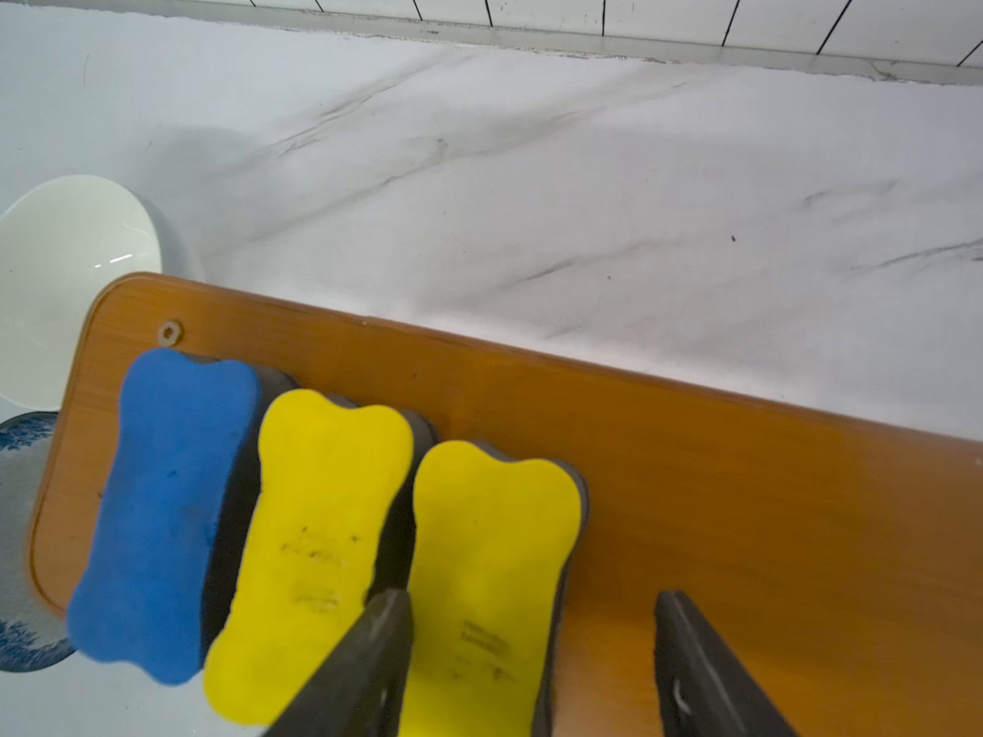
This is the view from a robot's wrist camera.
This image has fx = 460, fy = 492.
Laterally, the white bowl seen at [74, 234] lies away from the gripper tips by 0.305 metres left.
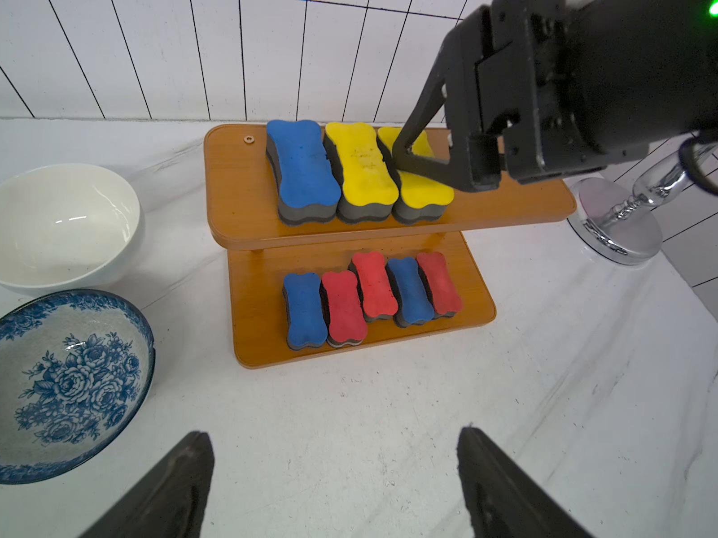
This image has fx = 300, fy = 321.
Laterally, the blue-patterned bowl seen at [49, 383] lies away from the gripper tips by 0.216 metres left.
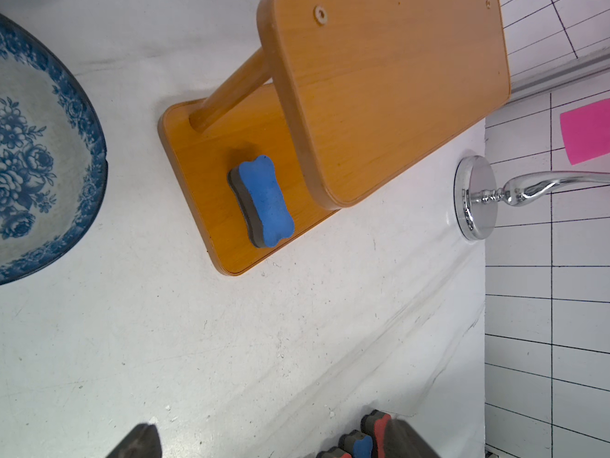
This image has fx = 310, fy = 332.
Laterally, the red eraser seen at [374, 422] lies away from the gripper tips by 0.133 metres right.
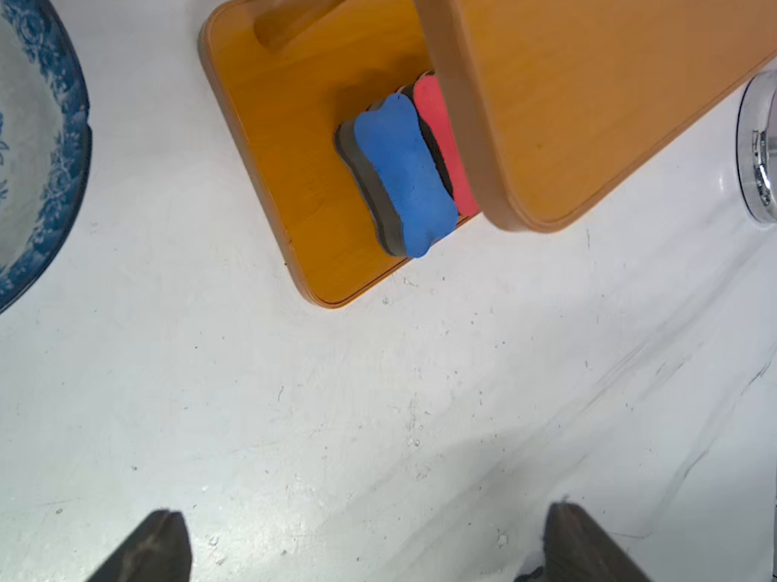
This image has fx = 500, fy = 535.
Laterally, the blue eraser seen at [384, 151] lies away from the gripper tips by 0.015 metres right.
